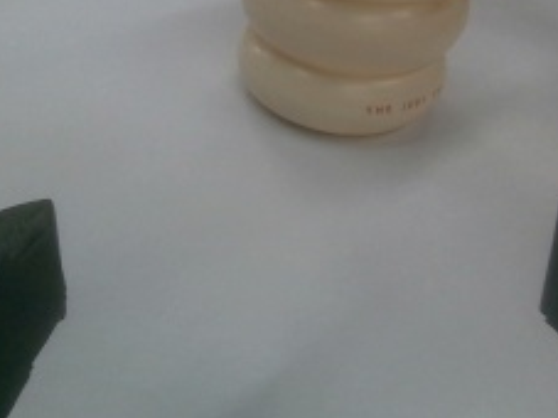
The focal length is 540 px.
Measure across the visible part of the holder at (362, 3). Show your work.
True size: about 9.4 cm
Edge pixels: (247, 13), (468, 13)
Size in pixels = 468 - 247 = 221 px
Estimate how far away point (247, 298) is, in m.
0.183
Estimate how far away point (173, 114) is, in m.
0.255
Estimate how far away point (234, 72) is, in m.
0.286
